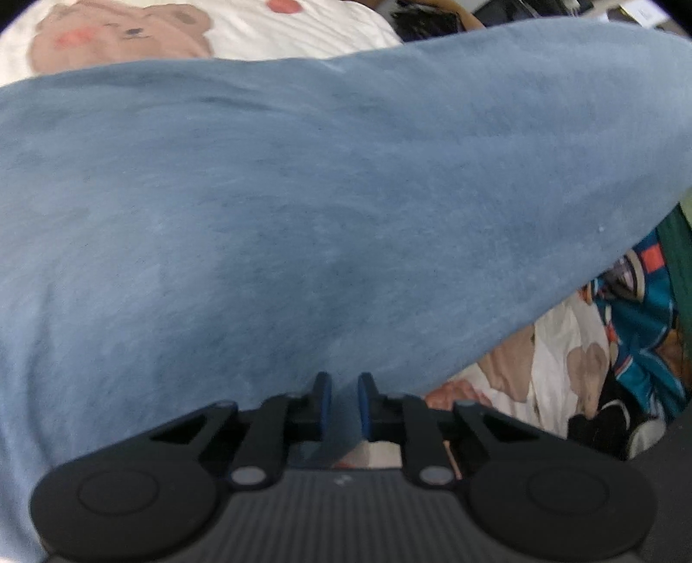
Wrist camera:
how far is the point at 196,143 from the point at 381,435 in real life
[cm] No need to be exact.
=> 17
how far is the point at 431,444 from the point at 164,310 in real life
[cm] No need to be exact.
=> 12
how far is the point at 423,429 from the point at 345,46 in real life
[cm] No need to be exact.
=> 41
Which object, the point at 196,143 or the point at 431,444, has more distance to the camera?
=> point at 196,143
How much farther from the viewer is the point at 345,46 than the point at 381,435 in cm? No need to be exact.
=> 21
Work out which of the point at 423,429 and the point at 170,86 is closer to the camera.
=> point at 423,429
